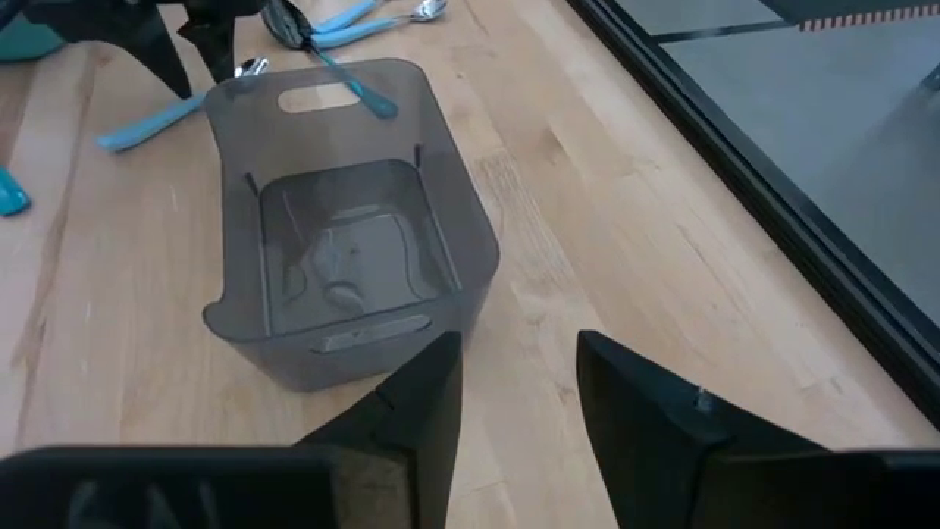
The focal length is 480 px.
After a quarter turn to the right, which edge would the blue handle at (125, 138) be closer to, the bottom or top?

top

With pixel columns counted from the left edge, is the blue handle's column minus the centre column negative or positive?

negative

